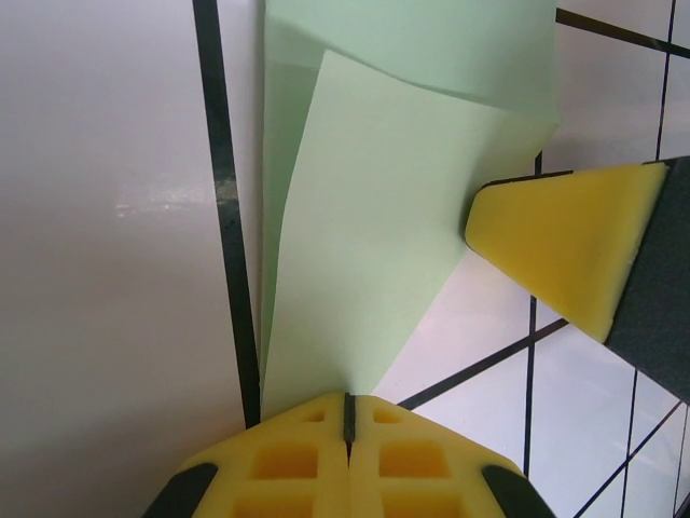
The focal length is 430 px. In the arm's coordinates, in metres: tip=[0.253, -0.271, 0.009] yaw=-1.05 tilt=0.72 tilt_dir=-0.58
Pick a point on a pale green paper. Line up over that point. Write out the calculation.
Pale green paper: pixel (394, 157)
Spot straight below the gripper: (340, 411)
Offset right in the picture ≈ 0.012 m
Offset up in the picture ≈ 0.057 m
Picture right, in the arm's axes = (cos(yaw), sin(yaw)) = (cos(-1.05), sin(-1.05)) = (0.498, -0.867)
Picture up, in the arm's axes = (-sin(yaw), cos(yaw)) = (0.867, 0.498)
Move = offset right · picture right + offset up · picture up = 0.012 · (0.498, -0.867) + 0.057 · (0.867, 0.498) = (0.055, 0.018) m
Target = tip + move = (0.253, -0.271) + (0.055, 0.018) = (0.308, -0.253) m
Distance to move = √(0.055² + 0.018²) = 0.058 m
Lined up before the move (within 0.02 m)? 0.058 ≥ 0.02, so no
